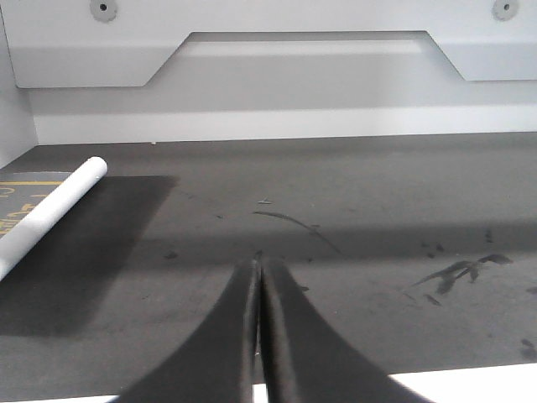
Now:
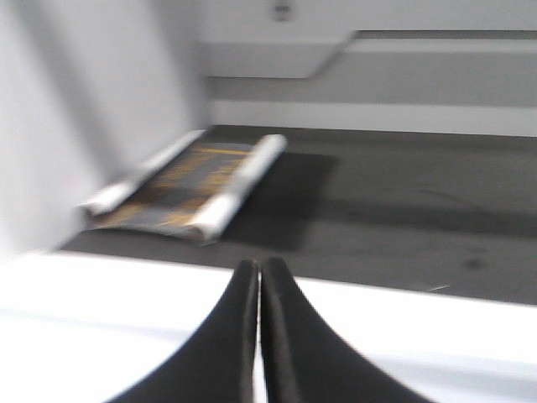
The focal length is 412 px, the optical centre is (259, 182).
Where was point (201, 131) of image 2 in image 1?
[15, 156]
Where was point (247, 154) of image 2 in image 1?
[59, 184]
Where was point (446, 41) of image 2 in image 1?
[283, 43]
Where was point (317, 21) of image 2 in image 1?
[142, 21]
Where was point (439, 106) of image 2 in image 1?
[285, 110]
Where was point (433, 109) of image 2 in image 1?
[280, 114]
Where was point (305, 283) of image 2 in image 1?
[54, 400]
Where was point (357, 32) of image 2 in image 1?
[189, 33]
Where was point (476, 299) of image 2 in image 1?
hidden
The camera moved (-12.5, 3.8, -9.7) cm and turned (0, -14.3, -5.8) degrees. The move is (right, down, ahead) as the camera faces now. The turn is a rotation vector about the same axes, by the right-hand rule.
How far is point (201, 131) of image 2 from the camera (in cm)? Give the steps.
In image 1: (15, 156)
Lens distortion: small
Without the rotation = (15, 156) rotated by (0, 14.3, 5.8) degrees = (141, 142)
Shift in x = 141 - 201 = -60 px
Pixels from centre = 141 - 259 = -118 px
Depth = (focal length * move right - pixels from centre * move ahead) / shift = (412 * (-12.5) - (-118) * (-9.7)) / (-60) = (-5150 - 1144.6) / (-60) = -6294.6 / (-60) = 104.9 cm
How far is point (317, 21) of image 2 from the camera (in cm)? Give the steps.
In image 1: (142, 21)
Lens distortion: small
Without the rotation = (142, 21) rotated by (0, 14.3, 5.8) degrees = (264, 21)
Shift in x = 264 - 317 = -53 px
Pixels from centre = 264 - 259 = 5 px
Depth = (focal length * move right - pixels from centre * move ahead) / shift = (412 * (-12.5) - 5 * (-9.7)) / (-53) = (-5150 - (-48.5)) / (-53) = -5101.5 / (-53) = 96.3 cm
